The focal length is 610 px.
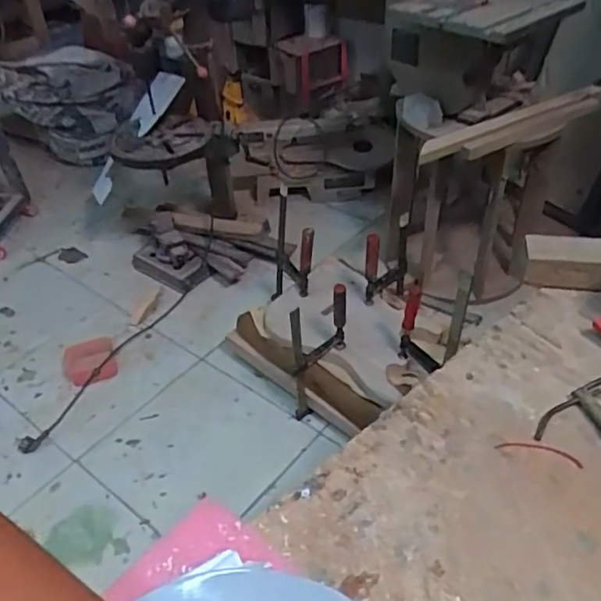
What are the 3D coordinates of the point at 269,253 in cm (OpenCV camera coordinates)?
(-9.4, -14.4, 184.3)

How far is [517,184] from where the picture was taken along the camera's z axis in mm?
1728

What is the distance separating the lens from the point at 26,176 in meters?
2.257

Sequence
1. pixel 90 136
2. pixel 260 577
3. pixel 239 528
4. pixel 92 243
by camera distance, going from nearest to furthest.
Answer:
pixel 260 577 < pixel 239 528 < pixel 92 243 < pixel 90 136

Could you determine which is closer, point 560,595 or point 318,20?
point 560,595

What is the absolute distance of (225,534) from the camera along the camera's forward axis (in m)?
0.467

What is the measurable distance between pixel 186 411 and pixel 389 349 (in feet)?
1.670

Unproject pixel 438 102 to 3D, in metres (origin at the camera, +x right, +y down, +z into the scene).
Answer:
(0.330, -0.474, 1.451)

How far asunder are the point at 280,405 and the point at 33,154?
157.0 centimetres

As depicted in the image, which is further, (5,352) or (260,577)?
(5,352)

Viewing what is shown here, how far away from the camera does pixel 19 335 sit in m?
1.702

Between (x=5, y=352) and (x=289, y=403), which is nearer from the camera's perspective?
(x=289, y=403)

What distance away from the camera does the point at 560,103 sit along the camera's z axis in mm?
1354

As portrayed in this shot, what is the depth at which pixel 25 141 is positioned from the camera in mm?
2466

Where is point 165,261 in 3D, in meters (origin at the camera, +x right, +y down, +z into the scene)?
(-0.403, -0.115, 1.801)

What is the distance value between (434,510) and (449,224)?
4.779ft

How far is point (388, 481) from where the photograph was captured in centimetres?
50.7

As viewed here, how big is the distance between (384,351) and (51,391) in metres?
0.860

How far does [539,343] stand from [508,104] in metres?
1.055

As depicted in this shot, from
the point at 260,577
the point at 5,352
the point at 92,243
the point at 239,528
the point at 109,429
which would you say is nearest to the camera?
the point at 260,577

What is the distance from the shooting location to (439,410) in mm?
556

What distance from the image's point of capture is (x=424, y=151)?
1376mm
